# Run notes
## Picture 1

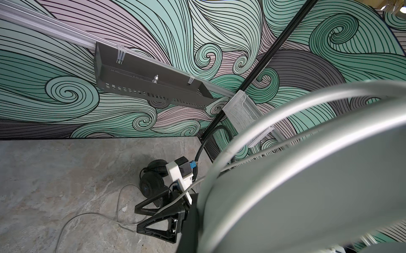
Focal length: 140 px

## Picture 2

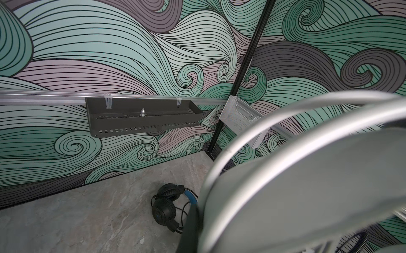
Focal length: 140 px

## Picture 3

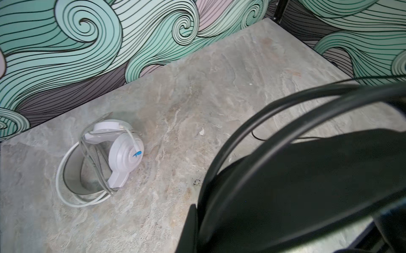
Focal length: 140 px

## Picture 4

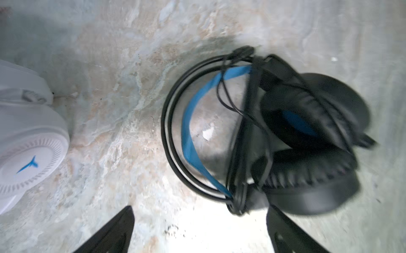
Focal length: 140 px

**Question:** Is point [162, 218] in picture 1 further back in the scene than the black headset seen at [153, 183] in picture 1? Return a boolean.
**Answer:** false

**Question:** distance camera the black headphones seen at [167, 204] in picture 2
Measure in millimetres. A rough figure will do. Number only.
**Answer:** 560

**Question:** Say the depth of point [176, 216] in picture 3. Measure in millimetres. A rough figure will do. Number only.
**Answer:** 352

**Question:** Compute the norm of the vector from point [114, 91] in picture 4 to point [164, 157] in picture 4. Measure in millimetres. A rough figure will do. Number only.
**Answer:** 111

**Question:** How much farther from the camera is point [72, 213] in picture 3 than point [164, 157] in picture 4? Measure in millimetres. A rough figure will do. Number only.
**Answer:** 159

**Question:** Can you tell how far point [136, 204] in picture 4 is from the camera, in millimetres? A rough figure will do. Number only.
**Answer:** 198

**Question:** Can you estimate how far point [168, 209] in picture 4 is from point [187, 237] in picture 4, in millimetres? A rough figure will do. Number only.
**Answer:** 47

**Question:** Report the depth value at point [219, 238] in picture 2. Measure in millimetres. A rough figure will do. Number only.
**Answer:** 61

